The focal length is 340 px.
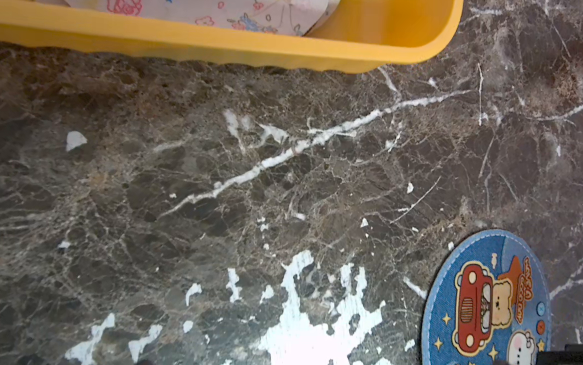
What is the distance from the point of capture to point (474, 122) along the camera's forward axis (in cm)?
30.2

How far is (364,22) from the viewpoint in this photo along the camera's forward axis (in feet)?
0.835

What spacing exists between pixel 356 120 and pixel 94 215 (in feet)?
0.587

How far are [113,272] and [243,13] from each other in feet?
0.505

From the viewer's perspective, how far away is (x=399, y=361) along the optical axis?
10.32 inches

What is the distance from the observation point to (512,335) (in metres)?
0.309

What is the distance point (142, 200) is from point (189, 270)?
47 millimetres

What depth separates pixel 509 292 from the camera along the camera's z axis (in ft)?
1.016

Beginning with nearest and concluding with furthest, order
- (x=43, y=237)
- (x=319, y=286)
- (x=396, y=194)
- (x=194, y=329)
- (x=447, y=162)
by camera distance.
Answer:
(x=43, y=237)
(x=194, y=329)
(x=319, y=286)
(x=396, y=194)
(x=447, y=162)

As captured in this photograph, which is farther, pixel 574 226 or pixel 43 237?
pixel 574 226

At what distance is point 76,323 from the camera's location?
7.40 inches

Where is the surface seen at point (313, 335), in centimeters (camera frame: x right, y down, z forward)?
(1.7, 10.1, 23.6)

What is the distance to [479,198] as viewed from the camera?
0.989 ft

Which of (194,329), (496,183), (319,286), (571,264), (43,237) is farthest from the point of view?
(571,264)

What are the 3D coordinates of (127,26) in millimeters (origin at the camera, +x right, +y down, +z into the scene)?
(-61, -55, 134)

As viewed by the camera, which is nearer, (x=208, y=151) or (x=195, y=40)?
(x=195, y=40)

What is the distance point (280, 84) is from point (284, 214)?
0.084 m

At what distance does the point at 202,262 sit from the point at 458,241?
0.219 meters

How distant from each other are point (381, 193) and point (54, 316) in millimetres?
215

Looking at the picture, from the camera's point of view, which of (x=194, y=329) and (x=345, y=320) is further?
(x=345, y=320)

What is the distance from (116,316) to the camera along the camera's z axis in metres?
0.195

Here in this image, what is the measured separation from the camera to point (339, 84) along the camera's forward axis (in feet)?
0.824

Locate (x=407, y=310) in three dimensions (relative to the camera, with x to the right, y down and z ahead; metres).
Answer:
(0.096, 0.098, 0.266)
